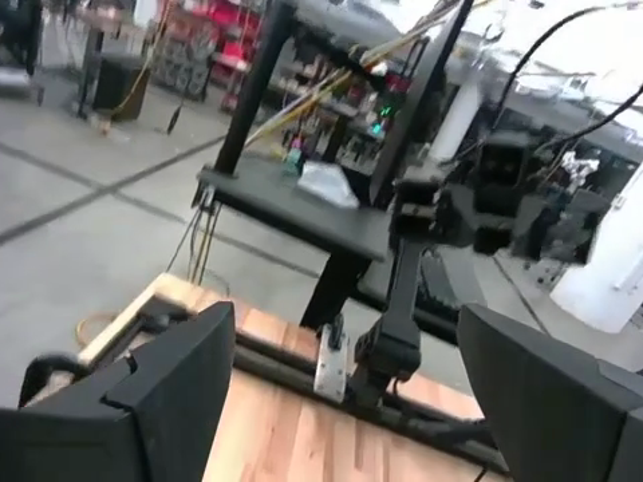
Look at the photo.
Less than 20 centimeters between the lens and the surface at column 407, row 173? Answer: No
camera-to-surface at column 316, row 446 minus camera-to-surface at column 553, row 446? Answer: 52 centimeters behind.
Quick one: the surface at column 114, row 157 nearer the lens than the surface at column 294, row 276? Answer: No
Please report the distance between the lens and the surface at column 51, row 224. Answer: Its depth is about 239 centimeters.
